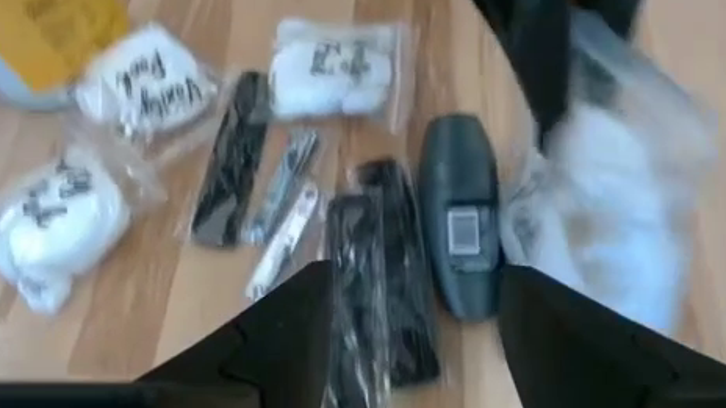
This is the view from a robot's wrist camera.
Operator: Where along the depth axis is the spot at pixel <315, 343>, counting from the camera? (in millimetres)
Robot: The spot at pixel <315, 343> sits about 87 millimetres away.
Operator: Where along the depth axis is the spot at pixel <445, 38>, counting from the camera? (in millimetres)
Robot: The spot at pixel <445, 38> sits about 367 millimetres away.
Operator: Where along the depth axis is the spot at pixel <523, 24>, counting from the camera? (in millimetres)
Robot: The spot at pixel <523, 24> sits about 137 millimetres away.
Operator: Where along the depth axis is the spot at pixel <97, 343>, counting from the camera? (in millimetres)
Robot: The spot at pixel <97, 343> sits about 281 millimetres away.
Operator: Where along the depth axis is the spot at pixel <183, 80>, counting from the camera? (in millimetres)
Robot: The spot at pixel <183, 80> sits about 329 millimetres away.
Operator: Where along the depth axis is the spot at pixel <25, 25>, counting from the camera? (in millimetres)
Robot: The spot at pixel <25, 25> sits about 290 millimetres away.
